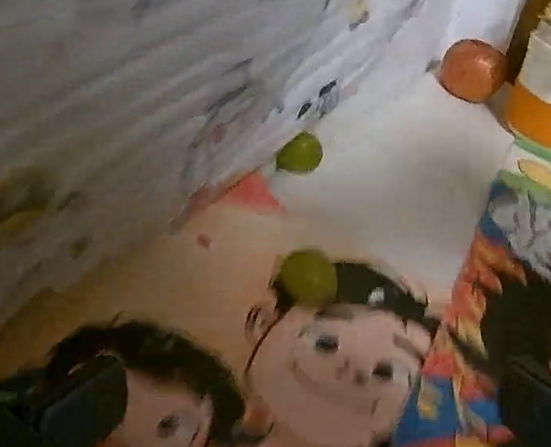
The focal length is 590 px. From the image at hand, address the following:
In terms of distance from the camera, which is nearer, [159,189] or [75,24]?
[75,24]

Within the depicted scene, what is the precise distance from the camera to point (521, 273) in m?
0.326

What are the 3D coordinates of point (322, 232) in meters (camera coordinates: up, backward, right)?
(-0.005, -0.317, 0.026)

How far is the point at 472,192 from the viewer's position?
394mm

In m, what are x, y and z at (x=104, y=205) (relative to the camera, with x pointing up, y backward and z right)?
(0.006, -0.181, -0.055)

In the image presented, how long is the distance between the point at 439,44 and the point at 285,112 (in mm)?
348

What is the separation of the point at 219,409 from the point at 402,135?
28.9 cm

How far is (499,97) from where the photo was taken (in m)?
0.559

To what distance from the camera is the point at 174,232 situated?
0.269 metres

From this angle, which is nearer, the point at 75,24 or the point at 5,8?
the point at 5,8

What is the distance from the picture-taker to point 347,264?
0.299m

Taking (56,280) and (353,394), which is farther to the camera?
(353,394)

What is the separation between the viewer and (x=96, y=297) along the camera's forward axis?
0.759 feet

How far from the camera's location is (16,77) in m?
0.124

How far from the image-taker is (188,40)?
17.4 centimetres

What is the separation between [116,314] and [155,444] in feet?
0.193

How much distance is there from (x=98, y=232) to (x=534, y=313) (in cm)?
23.3
